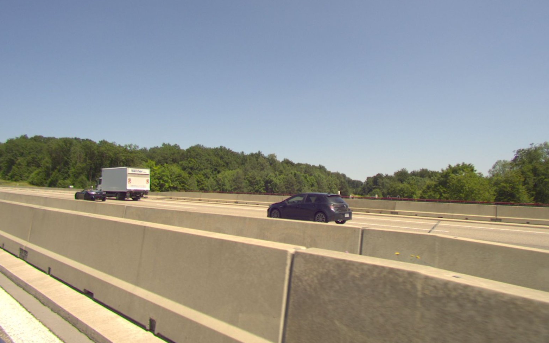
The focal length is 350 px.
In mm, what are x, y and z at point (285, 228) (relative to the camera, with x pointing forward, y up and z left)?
(14449, -2281, -452)

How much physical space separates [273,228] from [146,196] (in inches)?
1058

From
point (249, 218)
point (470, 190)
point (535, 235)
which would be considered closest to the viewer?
point (535, 235)

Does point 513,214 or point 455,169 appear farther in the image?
point 455,169

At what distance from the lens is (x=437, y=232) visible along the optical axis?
14.8 m

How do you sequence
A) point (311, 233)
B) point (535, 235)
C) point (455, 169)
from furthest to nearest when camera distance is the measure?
point (455, 169) > point (535, 235) > point (311, 233)

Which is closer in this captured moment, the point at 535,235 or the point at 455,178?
the point at 535,235

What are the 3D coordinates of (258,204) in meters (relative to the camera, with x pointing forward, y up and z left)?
(32.59, -2.97, 1.44)

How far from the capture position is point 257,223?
16.2 metres

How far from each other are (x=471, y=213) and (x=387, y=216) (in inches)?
413

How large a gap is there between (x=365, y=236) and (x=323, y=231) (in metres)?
1.80

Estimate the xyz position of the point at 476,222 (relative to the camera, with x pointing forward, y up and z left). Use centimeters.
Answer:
(2019, -286, -1174)

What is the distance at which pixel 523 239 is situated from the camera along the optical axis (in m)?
13.0

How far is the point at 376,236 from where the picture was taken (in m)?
12.7

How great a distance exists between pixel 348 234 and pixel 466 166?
55525mm

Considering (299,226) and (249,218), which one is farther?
(249,218)

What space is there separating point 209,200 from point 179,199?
17.3ft

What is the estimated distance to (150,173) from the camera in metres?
36.1

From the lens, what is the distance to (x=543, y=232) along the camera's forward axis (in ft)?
53.0

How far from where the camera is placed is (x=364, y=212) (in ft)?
45.2

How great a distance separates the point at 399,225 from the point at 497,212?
10140mm

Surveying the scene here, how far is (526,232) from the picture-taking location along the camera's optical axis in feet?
52.5

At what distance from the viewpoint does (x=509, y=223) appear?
761 inches
